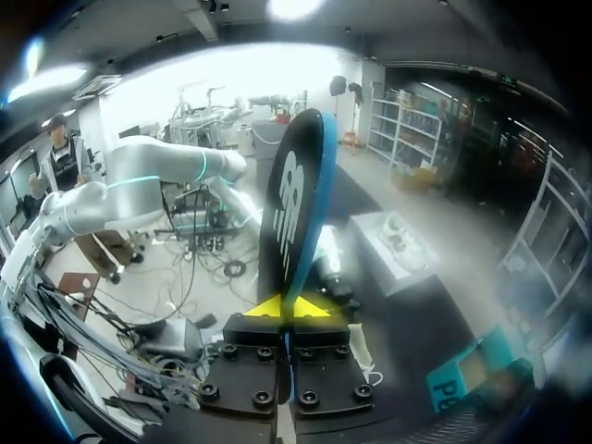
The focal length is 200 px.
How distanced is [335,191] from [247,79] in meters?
3.530

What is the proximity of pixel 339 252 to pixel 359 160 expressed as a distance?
407.4 centimetres

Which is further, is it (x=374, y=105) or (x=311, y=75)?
(x=374, y=105)

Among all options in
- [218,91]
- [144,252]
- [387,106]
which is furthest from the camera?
[387,106]

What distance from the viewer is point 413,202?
9.019 feet

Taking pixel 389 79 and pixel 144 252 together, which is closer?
pixel 144 252

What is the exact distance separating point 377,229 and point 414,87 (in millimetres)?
4786

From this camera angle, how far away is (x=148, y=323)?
0.739 meters

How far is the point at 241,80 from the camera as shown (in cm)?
310.1

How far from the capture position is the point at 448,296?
1.870 ft

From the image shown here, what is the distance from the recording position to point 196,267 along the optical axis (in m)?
1.661

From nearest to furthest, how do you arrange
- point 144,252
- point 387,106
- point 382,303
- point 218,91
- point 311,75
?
point 382,303 < point 144,252 < point 218,91 < point 311,75 < point 387,106

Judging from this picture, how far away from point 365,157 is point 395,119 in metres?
1.241

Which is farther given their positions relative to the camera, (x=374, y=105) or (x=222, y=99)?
(x=374, y=105)

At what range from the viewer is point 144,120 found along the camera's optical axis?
3.336 metres

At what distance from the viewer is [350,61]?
339.5 cm

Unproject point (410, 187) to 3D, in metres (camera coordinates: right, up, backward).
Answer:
(2.105, 0.646, -2.909)

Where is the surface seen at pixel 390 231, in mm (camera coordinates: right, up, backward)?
(448, -33, -786)

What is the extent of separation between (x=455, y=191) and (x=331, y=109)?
3.479 metres

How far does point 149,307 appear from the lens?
1.250m

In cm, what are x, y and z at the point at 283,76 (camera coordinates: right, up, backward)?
(-13.5, 315.4, -329.4)

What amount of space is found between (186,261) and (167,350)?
1052mm

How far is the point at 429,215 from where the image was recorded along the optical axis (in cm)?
245.6
